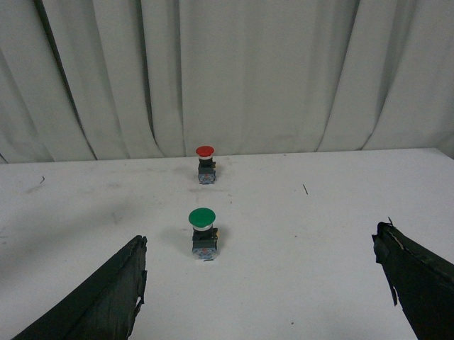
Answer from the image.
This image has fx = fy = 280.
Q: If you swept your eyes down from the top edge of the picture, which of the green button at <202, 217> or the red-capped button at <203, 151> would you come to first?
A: The red-capped button.
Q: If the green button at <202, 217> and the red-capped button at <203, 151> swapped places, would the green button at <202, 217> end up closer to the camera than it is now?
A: No.
